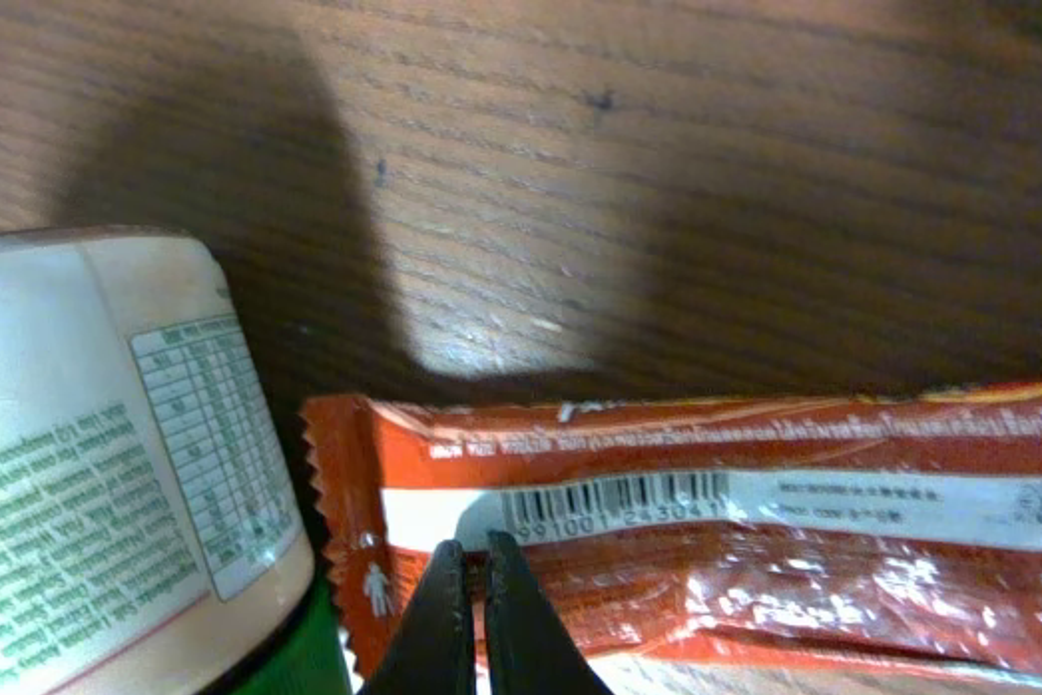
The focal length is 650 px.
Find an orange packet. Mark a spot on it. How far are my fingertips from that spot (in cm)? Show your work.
Where the fingertips would meet: at (459, 593), depth ≈ 9.5 cm
Orange packet: at (728, 528), depth ≈ 9.7 cm
Forward = object depth - fingertip depth = 9.7 - 9.5 = 0.2 cm
Right of the fingertips ≈ 4.0 cm
Down from the fingertips ≈ -0.9 cm
Total distance = √(forward² + right² + down²) = √(0.2² + 4.0² + (-0.9)²) = 4.1 cm
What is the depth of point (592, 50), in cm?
9.6
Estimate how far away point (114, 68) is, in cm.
11.8
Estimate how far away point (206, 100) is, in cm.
11.4
